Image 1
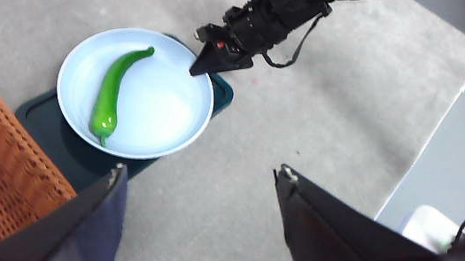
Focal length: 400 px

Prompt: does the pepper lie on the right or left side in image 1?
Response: left

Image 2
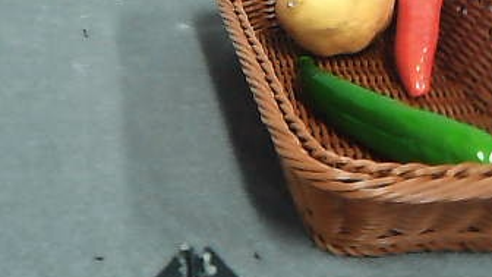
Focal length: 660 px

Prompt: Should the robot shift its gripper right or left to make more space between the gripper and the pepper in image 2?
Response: left

